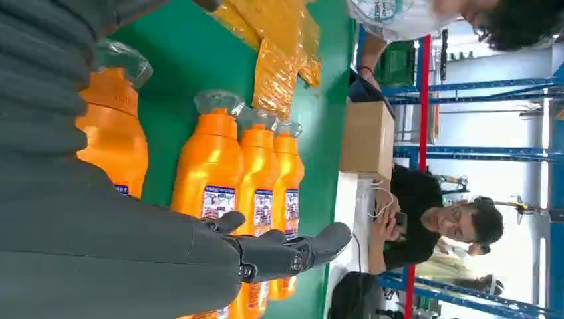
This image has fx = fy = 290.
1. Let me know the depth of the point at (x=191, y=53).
Maybe 371 mm.
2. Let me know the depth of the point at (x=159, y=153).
Maybe 333 mm.
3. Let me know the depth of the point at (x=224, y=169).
Maybe 343 mm.
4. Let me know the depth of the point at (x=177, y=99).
Maybe 353 mm.
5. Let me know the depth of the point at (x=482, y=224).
Maybe 1211 mm.
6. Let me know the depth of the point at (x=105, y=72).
Maybe 239 mm.
